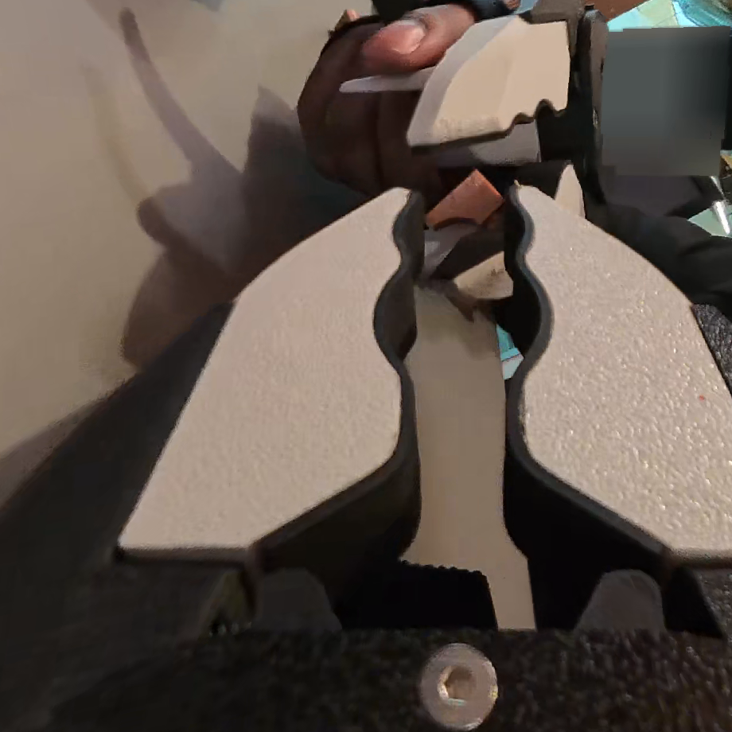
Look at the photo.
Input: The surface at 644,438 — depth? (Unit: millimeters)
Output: 72 millimeters
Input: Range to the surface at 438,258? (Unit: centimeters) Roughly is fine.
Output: 14 centimeters
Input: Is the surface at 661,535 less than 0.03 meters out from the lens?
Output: Nope
